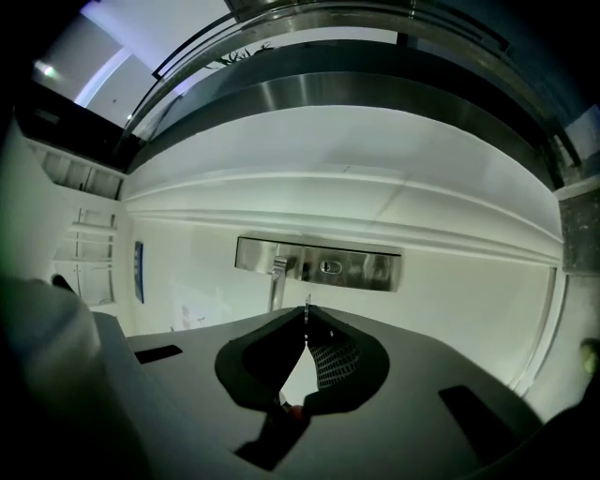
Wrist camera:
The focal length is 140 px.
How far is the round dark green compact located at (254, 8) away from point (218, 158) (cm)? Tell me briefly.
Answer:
I don't see the round dark green compact anywhere in the frame.
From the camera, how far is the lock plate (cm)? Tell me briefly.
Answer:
Depth: 21.7 cm.
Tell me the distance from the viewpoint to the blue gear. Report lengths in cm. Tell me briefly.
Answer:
There isn't a blue gear in this view.
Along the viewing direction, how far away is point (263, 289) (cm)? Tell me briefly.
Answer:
Around 27.2 cm.
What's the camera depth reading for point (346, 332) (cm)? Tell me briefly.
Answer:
It's roughly 7.1 cm from the lens.
